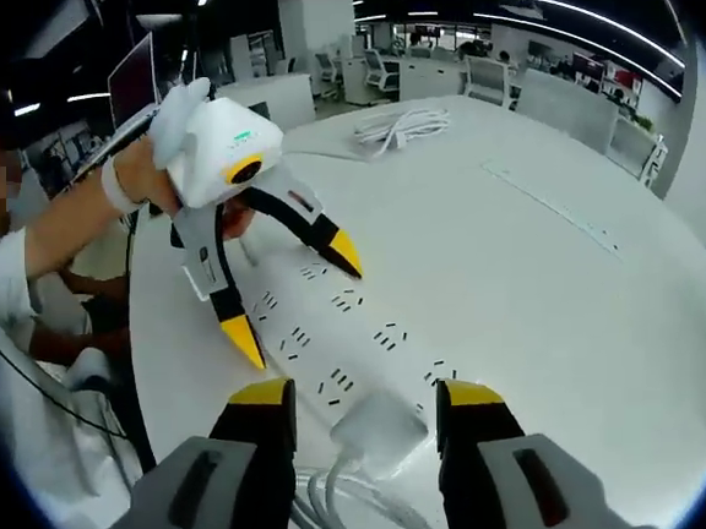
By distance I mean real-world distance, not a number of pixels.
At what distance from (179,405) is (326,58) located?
4.336 m

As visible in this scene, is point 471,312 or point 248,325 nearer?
point 248,325

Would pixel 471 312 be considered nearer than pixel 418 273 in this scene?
Yes

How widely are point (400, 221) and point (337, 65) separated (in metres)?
3.985

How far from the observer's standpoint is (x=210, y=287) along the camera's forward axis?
0.560ft

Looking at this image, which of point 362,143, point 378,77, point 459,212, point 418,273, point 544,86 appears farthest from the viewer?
point 378,77

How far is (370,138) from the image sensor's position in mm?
441

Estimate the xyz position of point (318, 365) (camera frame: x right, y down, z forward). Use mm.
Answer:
(-28, 78, 190)

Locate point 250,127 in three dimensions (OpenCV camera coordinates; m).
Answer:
(-0.061, -0.080, 0.129)

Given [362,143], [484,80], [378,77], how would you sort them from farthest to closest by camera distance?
[378,77], [484,80], [362,143]

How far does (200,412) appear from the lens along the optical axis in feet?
0.559

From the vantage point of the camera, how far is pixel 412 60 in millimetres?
2132

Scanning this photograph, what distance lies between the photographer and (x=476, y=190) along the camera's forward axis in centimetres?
34.0

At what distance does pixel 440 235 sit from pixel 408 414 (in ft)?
0.659

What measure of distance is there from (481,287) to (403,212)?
0.448 feet

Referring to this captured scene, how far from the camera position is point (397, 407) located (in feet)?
0.481

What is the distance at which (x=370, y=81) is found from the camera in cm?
270.1

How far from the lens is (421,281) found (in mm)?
242

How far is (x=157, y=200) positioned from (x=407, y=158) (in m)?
0.384

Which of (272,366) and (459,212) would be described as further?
(459,212)

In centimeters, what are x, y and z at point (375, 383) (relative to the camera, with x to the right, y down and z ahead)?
(1.6, 8.6, 17.3)

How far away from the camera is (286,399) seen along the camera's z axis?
89mm

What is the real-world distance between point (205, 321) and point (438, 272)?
0.245m
